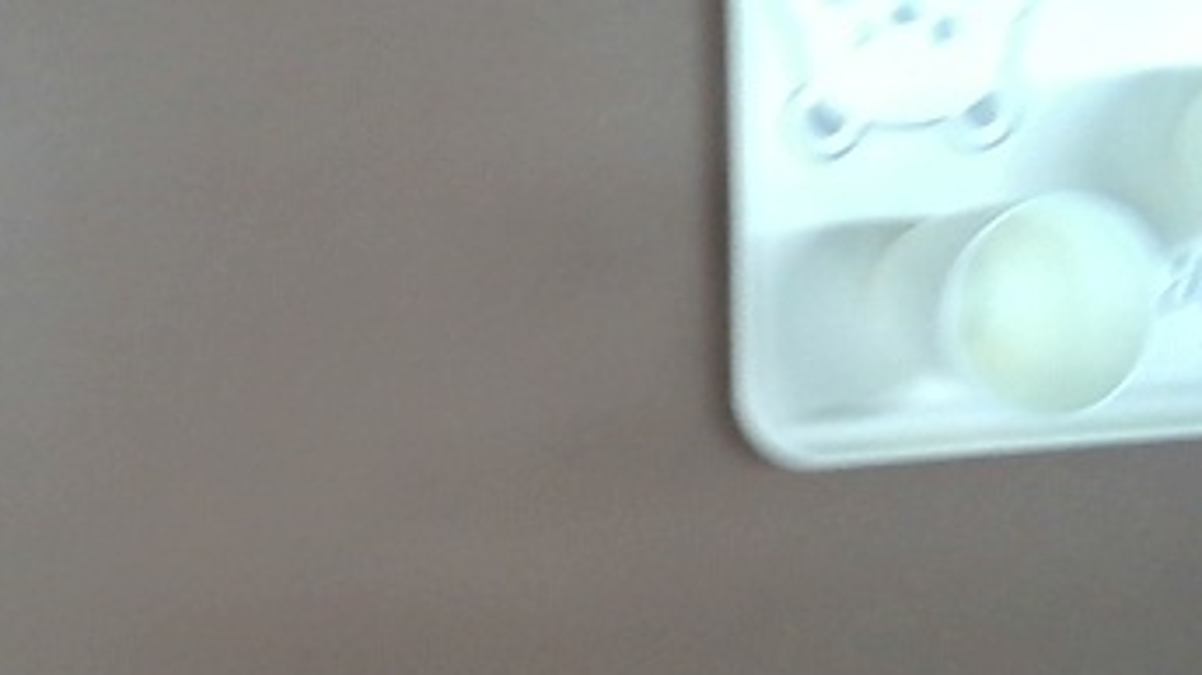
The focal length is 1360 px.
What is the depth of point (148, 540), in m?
0.527
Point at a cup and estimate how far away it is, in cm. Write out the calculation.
Position in the image: (1029, 299)
Edges: (885, 247), (1148, 330)
Size in pixels = sqrt((1148 - 885)^2 + (330 - 247)^2) = 276 px
True size ≈ 9.7 cm
Distance from the camera = focal length * true size / size in pixels = 1360 * 9.7 / 276 = 47.8 cm
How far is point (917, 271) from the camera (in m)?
0.499
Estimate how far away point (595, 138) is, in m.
0.510
